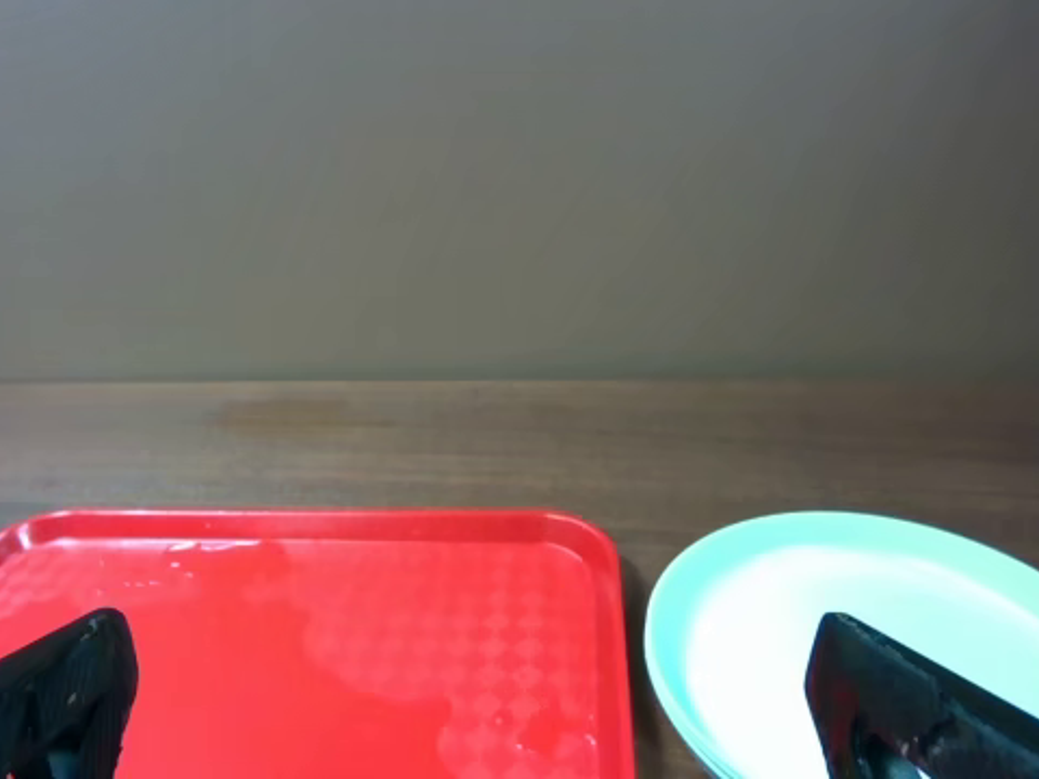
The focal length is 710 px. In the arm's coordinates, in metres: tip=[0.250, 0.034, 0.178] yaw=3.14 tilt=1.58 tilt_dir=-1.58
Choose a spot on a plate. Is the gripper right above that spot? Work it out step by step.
Plate: pixel (962, 602)
Going straight down, the gripper lands: below the picture
Offset right in the picture ≈ 0.220 m
Offset up in the picture ≈ 0.192 m
Picture right, in the arm's axes = (cos(yaw), sin(yaw)) = (cos(3.14), sin(3.14)) = (-1.000, 0.002)
Picture up, in the arm's axes = (-sin(yaw), cos(yaw)) = (-0.002, -1.000)
Move = offset right × picture right + offset up × picture up = 0.220 × (-1.000, 0.002) + 0.192 × (-0.002, -1.000) = (-0.220, -0.192) m
Target = tip + move = (0.250, 0.034) + (-0.220, -0.192) = (0.030, -0.158) m
Distance to move = √((-0.220)² + (-0.192)²) = 0.292 m
Lined up (within 0.02 m)? 0.292 ≥ 0.02, so no
